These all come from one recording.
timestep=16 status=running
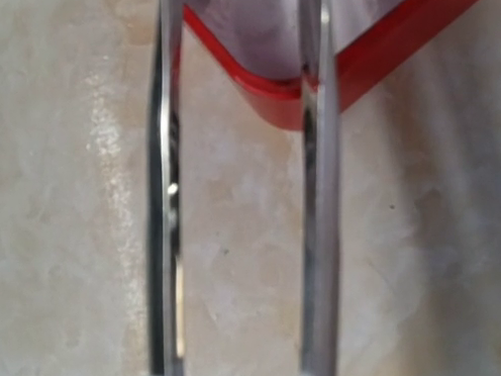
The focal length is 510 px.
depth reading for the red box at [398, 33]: 15.1 centimeters.
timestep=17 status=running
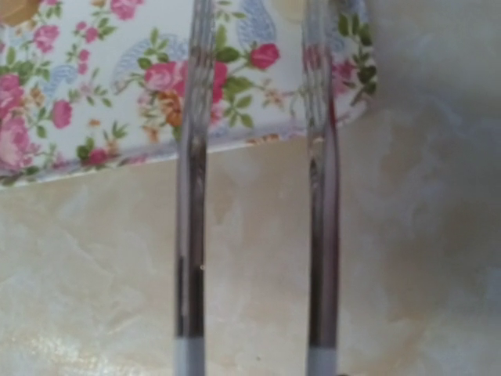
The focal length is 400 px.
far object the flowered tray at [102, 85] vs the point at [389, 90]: The flowered tray at [102, 85].
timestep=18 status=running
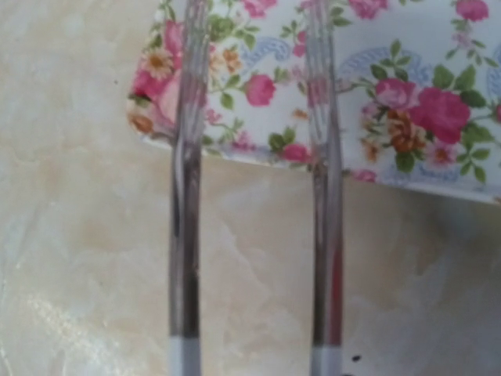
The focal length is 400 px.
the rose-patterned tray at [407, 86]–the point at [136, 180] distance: 12.9 centimeters.
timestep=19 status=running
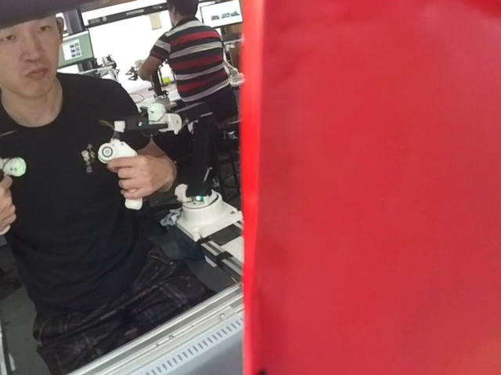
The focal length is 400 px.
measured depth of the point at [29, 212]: 78.3 centimeters.
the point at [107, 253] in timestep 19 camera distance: 93.8 centimeters.
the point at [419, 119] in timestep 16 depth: 19.2 centimeters.
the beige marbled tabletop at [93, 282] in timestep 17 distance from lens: 18.8 centimeters.
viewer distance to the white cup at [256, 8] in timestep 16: 19.2 centimeters.
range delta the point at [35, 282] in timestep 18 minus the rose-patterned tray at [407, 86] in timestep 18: 2.5 centimeters.
